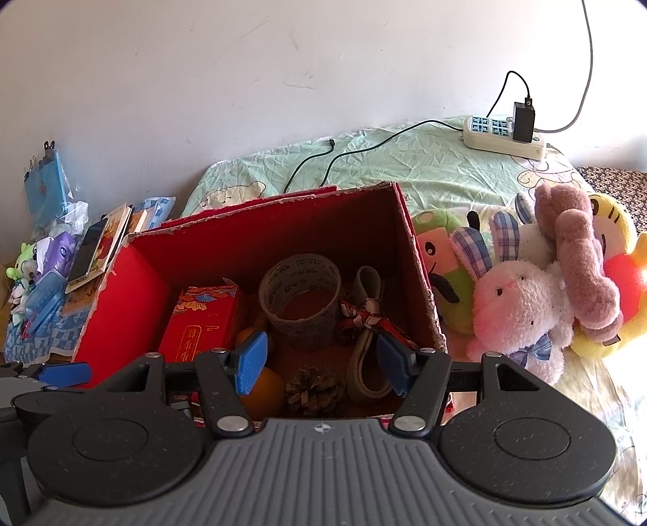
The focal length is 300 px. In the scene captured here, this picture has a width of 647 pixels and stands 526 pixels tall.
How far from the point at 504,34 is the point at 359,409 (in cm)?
71.8

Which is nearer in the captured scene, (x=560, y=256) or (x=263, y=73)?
(x=560, y=256)

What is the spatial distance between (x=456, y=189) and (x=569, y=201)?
0.224 metres

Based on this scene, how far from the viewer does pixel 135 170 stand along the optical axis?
0.649 metres

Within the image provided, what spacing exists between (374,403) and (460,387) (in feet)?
0.541

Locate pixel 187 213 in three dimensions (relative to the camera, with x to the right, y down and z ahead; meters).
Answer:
(-0.267, -0.094, 0.536)

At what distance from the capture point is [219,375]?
77mm

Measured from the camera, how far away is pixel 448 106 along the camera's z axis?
22.01 inches

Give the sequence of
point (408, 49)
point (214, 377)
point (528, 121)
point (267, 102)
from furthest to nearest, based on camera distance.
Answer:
point (267, 102) → point (408, 49) → point (528, 121) → point (214, 377)

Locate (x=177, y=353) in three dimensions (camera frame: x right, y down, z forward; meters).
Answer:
(-0.150, 0.093, 0.270)

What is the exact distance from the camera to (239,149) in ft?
2.089

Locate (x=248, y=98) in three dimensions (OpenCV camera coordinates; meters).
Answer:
(-0.160, -0.341, 0.551)

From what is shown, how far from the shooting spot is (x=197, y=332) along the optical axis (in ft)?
0.930

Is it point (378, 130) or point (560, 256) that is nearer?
point (560, 256)

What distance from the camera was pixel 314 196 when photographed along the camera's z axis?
0.846ft

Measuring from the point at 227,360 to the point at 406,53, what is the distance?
24.36 inches

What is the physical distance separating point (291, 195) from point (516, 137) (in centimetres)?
43.6

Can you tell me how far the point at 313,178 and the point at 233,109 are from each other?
0.841ft

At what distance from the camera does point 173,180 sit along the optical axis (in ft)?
2.242

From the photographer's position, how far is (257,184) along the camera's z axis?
537mm

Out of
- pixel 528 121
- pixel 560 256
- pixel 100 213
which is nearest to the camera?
pixel 560 256

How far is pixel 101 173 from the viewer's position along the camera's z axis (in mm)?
640
